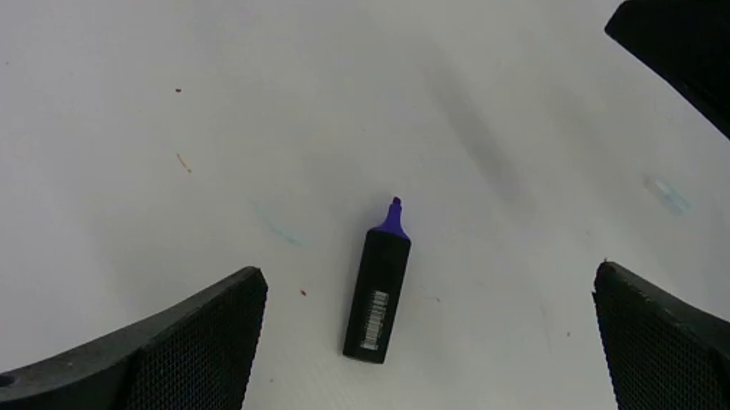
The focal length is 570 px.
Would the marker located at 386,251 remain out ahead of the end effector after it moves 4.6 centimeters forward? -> yes
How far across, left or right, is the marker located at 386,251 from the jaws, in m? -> left: 0.024 meters
